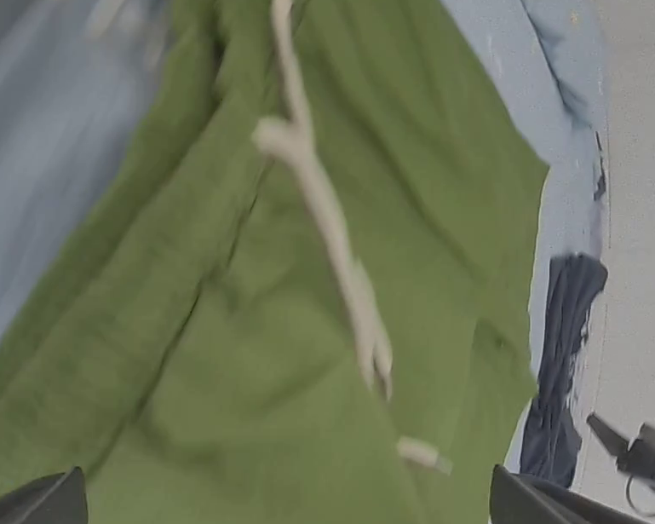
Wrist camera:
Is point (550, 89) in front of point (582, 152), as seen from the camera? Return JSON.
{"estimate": true}
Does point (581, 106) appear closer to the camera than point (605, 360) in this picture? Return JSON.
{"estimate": true}
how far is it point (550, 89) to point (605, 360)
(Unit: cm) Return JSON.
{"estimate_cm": 61.2}
